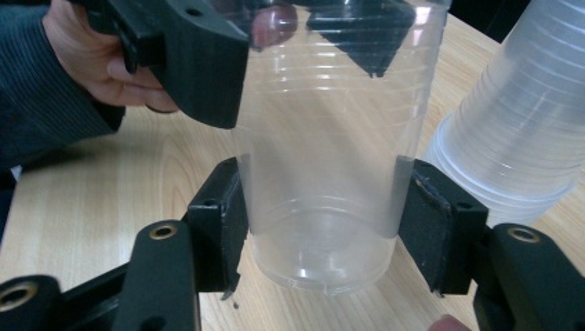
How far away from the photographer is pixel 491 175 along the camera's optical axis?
0.474ft

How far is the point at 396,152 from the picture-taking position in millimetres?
80

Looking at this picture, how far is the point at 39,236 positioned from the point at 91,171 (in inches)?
2.51

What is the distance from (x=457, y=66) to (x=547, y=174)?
1.011 feet

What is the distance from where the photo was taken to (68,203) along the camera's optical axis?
241 mm

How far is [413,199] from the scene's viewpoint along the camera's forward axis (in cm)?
9.3

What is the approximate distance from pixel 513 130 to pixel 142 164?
10.65 inches

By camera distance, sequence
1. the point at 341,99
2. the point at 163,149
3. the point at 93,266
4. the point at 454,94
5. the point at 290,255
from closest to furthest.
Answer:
1. the point at 341,99
2. the point at 290,255
3. the point at 93,266
4. the point at 163,149
5. the point at 454,94

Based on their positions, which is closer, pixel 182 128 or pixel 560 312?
pixel 560 312

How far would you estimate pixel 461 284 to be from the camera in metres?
0.081

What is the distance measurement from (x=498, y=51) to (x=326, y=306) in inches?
6.76

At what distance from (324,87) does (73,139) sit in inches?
9.54

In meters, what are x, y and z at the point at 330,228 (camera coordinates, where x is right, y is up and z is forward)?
(0.011, -0.018, 0.087)

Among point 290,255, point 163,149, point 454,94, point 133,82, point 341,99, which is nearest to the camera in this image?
point 341,99

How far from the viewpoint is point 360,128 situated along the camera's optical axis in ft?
0.243

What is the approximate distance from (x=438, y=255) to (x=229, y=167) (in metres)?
0.067

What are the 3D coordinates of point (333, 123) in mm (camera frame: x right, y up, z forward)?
(10, 10, 73)

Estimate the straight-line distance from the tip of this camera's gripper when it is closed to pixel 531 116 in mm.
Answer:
96

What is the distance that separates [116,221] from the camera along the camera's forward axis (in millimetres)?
232

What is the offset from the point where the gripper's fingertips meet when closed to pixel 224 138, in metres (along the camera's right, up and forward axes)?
(-0.075, 0.035, 0.182)

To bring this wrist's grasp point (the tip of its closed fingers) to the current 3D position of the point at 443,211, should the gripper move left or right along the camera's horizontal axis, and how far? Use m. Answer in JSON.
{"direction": "right", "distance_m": 0.030}

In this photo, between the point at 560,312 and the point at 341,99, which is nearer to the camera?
the point at 560,312

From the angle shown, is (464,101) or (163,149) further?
(163,149)

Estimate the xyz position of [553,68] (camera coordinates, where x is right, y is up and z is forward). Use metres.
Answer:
(0.099, 0.037, 0.112)

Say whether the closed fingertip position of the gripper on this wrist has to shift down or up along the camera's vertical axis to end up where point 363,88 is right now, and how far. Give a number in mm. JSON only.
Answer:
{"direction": "up", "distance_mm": 26}

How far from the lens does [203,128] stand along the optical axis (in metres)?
0.302

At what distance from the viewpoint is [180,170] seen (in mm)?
267
